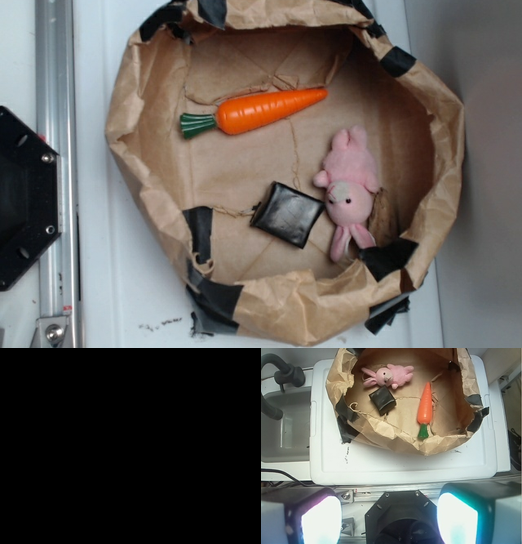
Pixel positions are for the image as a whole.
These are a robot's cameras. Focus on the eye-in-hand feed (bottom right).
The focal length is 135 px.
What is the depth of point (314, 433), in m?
0.299
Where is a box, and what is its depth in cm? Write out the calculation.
Location: (382, 400)
Edge pixels: (376, 390), (389, 410)
Size in pixels = sqrt((389 - 376)**2 + (410 - 390)**2) = 24 px
True size ~ 4.8 cm
Distance from the camera = focal length * true size / size in pixels = 135 * 4.8 / 24 = 27.0 cm
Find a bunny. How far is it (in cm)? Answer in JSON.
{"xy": [389, 375], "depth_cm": 27.0}
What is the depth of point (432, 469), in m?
0.291
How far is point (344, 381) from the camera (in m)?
0.203
